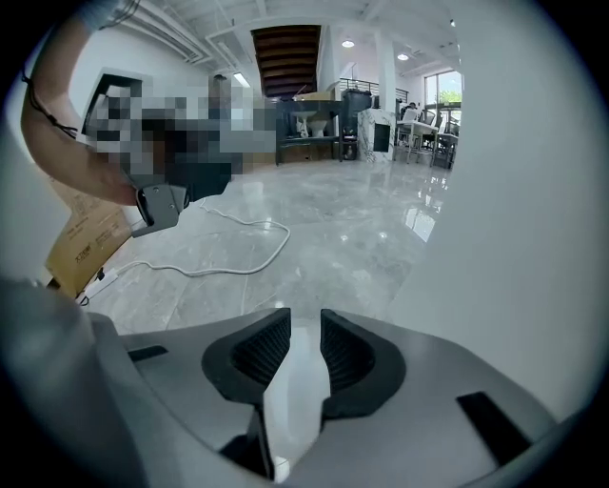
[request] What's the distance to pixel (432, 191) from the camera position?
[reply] 84.4 centimeters
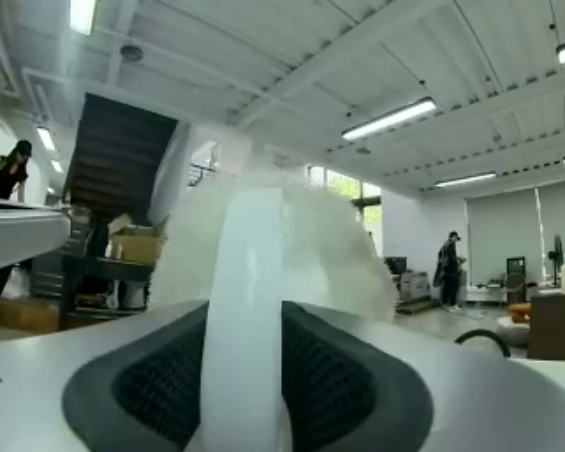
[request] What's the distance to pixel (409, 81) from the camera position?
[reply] 244.8 centimeters
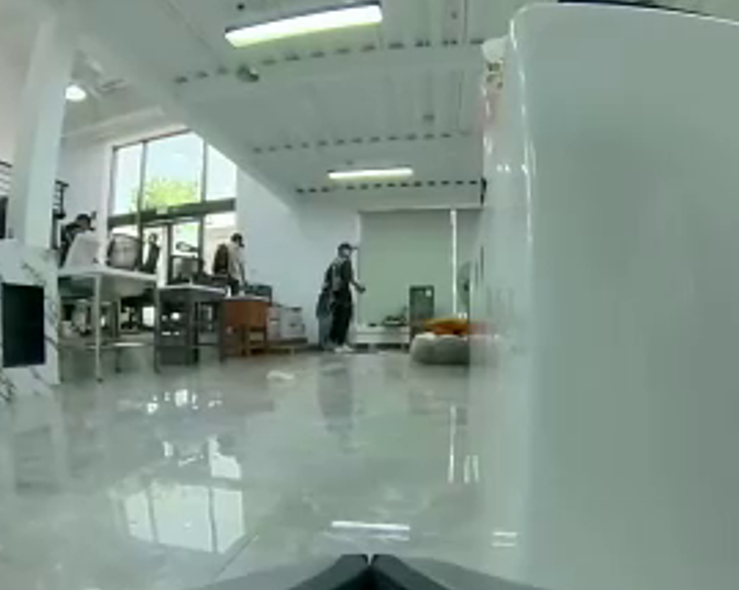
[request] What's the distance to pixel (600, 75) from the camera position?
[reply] 25.5 centimeters
